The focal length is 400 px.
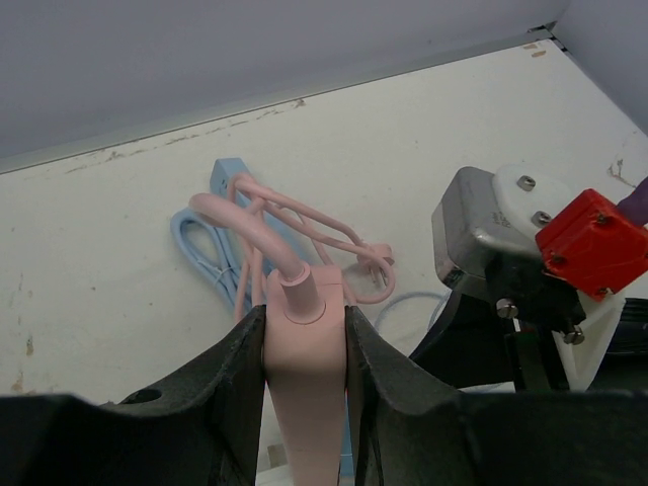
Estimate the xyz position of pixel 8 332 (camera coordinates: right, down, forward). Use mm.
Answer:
(-286, 77, 347)

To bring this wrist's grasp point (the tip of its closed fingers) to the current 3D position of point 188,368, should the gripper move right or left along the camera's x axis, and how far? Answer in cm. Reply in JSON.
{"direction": "left", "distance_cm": 2.4}

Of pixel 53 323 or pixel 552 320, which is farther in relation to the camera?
pixel 53 323

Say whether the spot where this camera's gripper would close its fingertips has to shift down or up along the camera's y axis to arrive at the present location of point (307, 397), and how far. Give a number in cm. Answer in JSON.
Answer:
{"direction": "down", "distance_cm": 2.8}

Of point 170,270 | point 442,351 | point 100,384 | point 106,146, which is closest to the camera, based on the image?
point 442,351

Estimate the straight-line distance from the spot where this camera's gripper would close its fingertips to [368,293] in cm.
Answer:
25.9

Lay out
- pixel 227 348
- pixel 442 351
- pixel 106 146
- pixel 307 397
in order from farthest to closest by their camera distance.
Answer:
pixel 106 146 → pixel 442 351 → pixel 307 397 → pixel 227 348

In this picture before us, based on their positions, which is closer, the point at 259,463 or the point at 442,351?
the point at 259,463

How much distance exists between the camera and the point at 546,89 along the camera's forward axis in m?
0.576

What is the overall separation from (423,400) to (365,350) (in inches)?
1.27

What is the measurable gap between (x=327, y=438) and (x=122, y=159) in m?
0.403

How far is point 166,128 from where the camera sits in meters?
0.470

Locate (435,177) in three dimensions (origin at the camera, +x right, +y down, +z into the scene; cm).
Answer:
(12.8, -8.3, 47.9)

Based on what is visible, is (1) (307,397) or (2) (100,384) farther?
(2) (100,384)

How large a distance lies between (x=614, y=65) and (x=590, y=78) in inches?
2.20

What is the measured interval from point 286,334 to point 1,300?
0.371m

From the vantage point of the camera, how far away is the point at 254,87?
509mm

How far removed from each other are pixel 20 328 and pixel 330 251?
0.294m

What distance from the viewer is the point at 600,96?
0.584 m

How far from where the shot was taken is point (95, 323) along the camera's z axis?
1.176 feet

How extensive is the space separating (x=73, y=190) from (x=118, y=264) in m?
0.105

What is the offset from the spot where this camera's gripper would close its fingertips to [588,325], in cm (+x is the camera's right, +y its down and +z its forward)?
(10.7, 0.6, 0.1)

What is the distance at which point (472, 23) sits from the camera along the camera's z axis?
59.0 centimetres

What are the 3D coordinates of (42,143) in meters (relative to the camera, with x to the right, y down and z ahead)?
(-0.324, -0.116, 0.438)

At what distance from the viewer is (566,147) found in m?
0.528

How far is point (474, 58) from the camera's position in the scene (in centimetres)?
58.9

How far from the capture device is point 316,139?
484 mm
